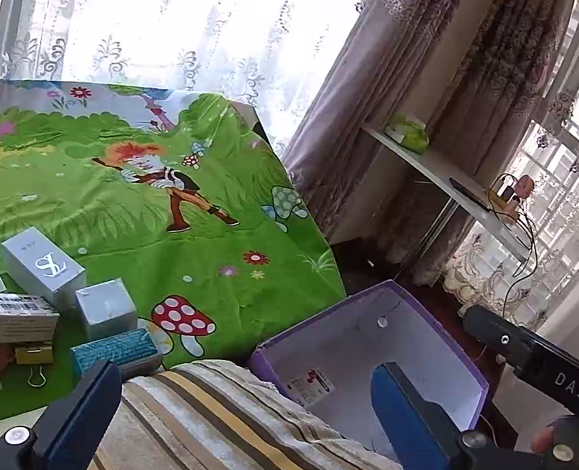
Prompt: What margin of depth does the surface at 306,139 have over the green mat located at 136,226? Reply in plain English.
Response: Roughly 72.7 cm.

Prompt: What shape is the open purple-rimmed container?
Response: Rectangular, like a shallow box

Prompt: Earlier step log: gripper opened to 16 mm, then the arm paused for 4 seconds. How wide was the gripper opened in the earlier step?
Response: 16 mm

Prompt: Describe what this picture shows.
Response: A robot gripper's view of a room with a green cartoon-printed cover, several small boxes, a striped cloth, an open pale bin with a purple rim, and curtained windows behind.

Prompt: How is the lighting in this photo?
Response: Bright daylight comes through the sheer curtains, making the window area look washed out.

Prompt: Which would the camera see as farther away: the surface at 211,371 or the surface at 184,265? Reply in plain English.
Response: My answer is the surface at 184,265.

